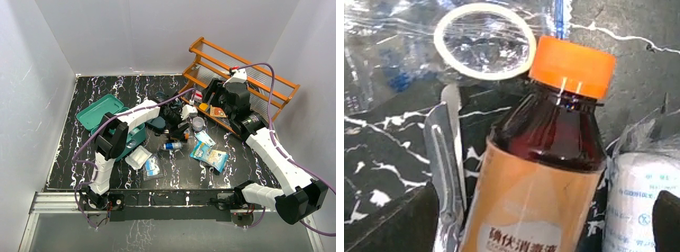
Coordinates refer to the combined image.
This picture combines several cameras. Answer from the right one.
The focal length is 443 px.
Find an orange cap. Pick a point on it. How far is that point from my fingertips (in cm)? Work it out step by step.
Where the fingertips would meet: at (542, 201), depth ≈ 14.9 cm
Orange cap: at (573, 69), depth ≈ 14.6 cm
Ahead = object depth − fingertip depth = 14.6 − 14.9 = -0.3 cm
Right of the fingertips ≈ 1.0 cm
Down from the fingertips ≈ -4.4 cm
Straight-line distance = √(ahead² + right² + down²) = √((-0.3)² + 1.0² + (-4.4)²) = 4.5 cm
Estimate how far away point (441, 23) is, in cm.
15.8
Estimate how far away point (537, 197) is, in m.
0.148
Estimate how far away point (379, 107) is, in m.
0.173
